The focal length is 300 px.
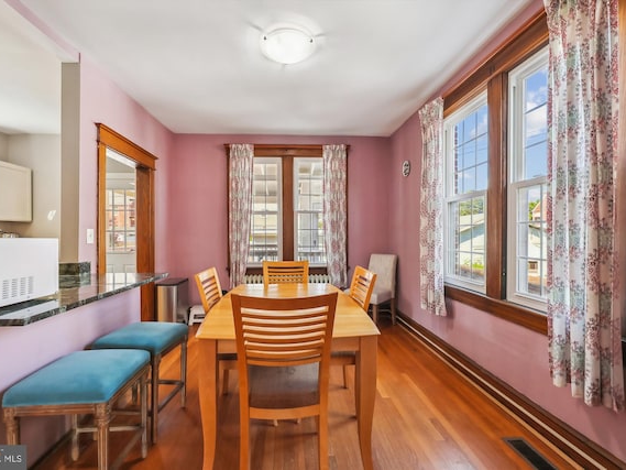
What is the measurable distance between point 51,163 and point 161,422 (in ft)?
13.7

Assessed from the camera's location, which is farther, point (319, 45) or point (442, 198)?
point (442, 198)

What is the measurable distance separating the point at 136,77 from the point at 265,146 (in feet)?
6.34

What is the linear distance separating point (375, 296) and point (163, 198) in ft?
10.2

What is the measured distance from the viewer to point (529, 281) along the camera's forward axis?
2.15 metres

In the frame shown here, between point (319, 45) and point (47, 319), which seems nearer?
point (47, 319)

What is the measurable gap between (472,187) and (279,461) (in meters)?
2.63

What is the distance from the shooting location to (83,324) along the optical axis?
198 centimetres

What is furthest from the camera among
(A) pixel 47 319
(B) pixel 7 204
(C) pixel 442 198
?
(B) pixel 7 204

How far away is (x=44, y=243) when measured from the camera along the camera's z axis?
4.65ft

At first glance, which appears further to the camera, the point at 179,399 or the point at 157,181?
the point at 157,181

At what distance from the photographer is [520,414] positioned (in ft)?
6.63

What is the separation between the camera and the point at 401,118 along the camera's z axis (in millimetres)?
3900

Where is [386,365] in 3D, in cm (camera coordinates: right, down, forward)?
(69, 124, 288)

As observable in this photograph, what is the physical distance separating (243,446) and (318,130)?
12.5 ft

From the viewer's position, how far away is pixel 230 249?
4319 millimetres

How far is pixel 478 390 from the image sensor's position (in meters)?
2.42

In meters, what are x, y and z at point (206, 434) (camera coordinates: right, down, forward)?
(-0.53, 0.98, 1.46)

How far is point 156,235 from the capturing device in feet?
12.3

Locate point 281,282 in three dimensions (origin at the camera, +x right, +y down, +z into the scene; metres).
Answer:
(-0.33, 0.49, 3.10)

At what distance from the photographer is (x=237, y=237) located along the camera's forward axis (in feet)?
14.1

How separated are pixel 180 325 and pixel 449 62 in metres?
3.06

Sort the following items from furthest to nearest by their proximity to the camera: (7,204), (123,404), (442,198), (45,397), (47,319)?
(7,204) > (442,198) > (123,404) > (47,319) > (45,397)
